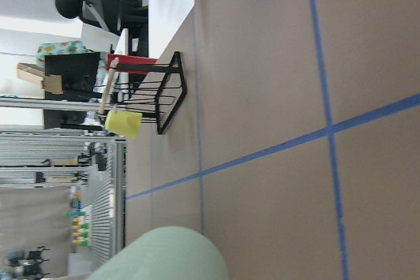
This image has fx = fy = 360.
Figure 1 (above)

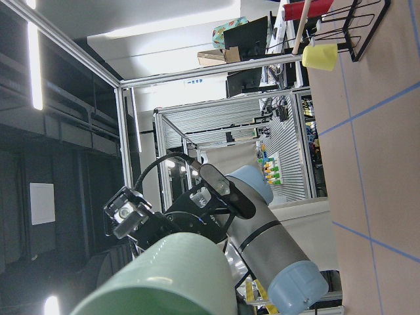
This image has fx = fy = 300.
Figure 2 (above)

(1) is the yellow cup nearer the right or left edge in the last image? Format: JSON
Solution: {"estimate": "right"}
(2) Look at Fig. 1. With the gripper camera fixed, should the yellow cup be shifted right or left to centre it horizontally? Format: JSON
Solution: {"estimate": "right"}
